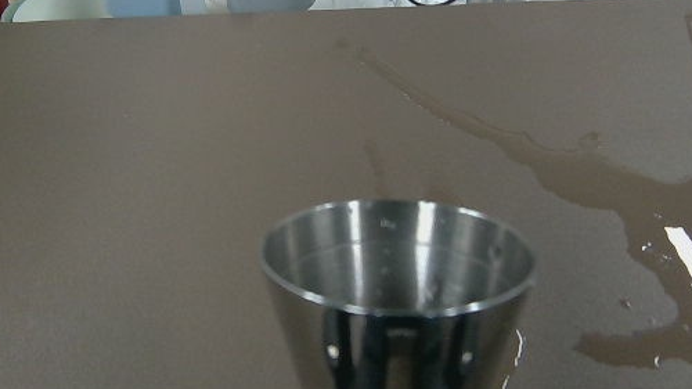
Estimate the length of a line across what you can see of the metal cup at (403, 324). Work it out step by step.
Real size ≈ 6.7 cm
Edges: (281, 324), (516, 324)
Size in pixels = 516 − 281 = 235 px
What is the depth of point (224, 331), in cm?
26.1
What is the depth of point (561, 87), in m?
0.384
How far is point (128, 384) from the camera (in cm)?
24.5
